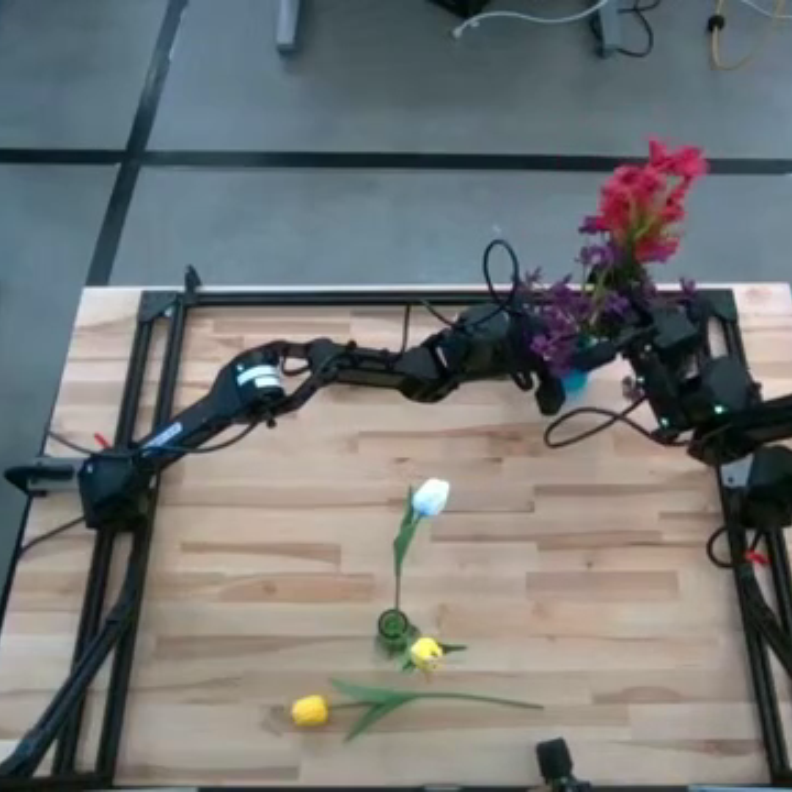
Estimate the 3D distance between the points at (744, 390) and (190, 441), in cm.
66.1
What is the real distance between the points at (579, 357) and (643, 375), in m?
0.08
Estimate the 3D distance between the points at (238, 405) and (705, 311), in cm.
58.3
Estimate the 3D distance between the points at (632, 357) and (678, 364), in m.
0.06
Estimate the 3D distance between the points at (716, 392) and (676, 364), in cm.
8.2
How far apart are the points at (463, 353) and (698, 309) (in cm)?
30.3
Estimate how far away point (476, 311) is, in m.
0.94
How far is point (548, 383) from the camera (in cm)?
98.2
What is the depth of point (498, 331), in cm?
92.6
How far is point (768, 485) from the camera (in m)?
0.88
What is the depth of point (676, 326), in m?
0.81
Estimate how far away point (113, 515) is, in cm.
93.4
